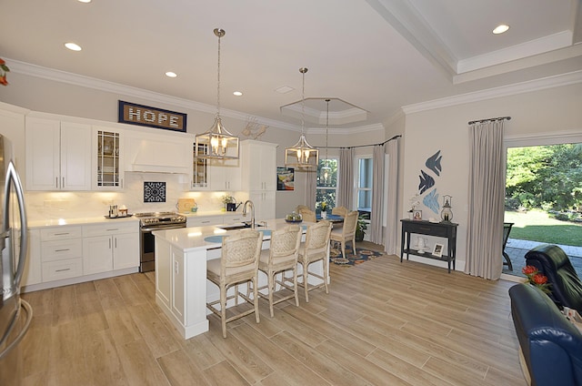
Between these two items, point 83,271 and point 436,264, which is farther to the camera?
point 436,264

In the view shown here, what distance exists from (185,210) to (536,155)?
6.22 m

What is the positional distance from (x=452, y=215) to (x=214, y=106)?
17.0 feet

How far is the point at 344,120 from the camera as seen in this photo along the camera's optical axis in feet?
23.1

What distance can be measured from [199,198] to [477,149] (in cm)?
531

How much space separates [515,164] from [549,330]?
13.3 feet

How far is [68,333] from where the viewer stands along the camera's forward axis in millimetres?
2725

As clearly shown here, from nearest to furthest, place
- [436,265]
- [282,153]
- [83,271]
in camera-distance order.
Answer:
[83,271] < [436,265] < [282,153]

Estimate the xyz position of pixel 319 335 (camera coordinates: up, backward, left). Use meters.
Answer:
(-1.46, -2.79, -0.29)

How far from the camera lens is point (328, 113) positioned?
7.04 meters

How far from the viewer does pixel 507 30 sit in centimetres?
328

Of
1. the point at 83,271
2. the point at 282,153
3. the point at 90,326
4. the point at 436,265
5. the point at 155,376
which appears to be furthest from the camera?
the point at 282,153

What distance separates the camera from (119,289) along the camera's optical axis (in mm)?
3859

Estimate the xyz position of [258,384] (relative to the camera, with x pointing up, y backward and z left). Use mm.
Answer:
(-1485, -2109, 251)

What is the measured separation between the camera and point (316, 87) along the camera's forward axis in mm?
4605

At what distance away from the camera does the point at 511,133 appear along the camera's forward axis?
4398mm

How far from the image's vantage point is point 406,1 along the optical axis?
2861 mm

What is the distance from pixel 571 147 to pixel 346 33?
12.6 feet

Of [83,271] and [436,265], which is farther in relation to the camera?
[436,265]

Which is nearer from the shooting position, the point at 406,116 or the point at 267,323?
the point at 267,323

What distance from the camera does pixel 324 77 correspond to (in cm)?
417

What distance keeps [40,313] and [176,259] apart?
1821 mm

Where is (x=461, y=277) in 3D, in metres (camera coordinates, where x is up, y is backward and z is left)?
(-1.44, -4.64, -2.91)
